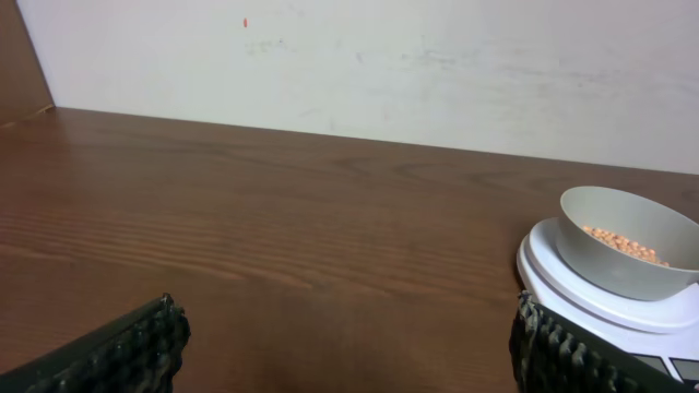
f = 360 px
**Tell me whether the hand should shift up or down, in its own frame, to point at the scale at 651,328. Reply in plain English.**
To aim directly at the scale at 651,328, the end effector must shift, in its own frame, down.

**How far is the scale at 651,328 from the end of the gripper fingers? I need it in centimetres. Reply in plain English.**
The scale at 651,328 is located 30.3 cm from the end effector's fingertips.

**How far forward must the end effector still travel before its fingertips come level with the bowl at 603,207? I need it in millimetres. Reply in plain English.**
The along-axis distance from the fingertips to the bowl at 603,207 works out to 238 mm.

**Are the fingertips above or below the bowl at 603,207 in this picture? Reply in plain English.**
The fingertips appear below the bowl at 603,207 in the picture.

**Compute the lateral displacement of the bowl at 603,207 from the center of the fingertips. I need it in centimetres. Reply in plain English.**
Compared with the fingertips, the bowl at 603,207 sits off to the side by 24.9 cm to the right.

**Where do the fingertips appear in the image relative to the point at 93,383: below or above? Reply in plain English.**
The fingertips appear above the point at 93,383 in the image.

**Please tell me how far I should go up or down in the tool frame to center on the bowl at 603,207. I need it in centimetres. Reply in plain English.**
For the arm to point straight at the bowl at 603,207, its up/down shift in the gripper's frame is 9.1 cm down.

